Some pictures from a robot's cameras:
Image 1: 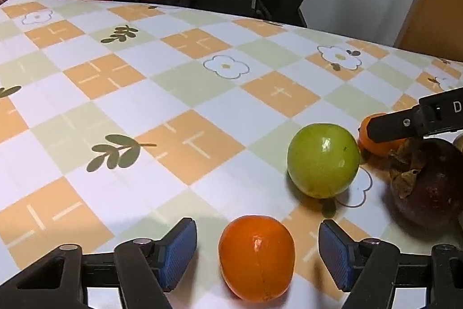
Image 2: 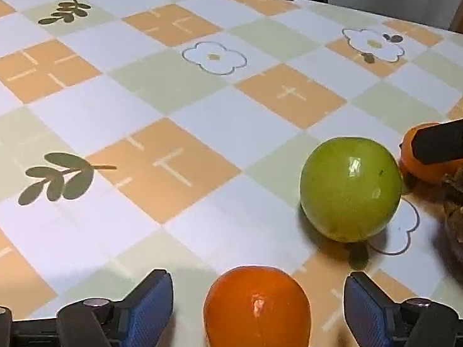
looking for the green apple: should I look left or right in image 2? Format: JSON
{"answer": "right"}

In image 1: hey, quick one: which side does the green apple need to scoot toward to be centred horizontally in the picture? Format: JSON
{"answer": "left"}

